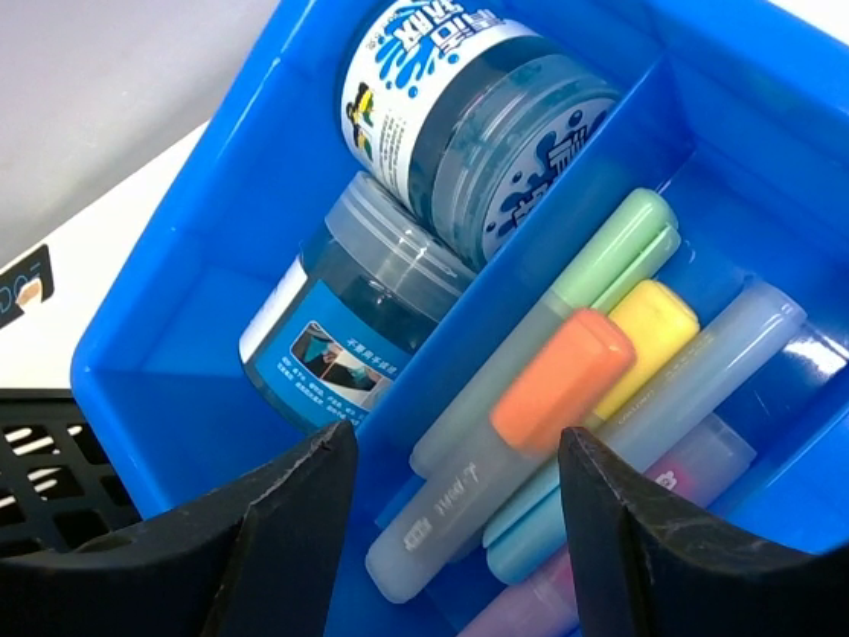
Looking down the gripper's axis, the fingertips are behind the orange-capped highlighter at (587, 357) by 2.7 cm.
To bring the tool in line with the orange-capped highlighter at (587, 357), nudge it right.
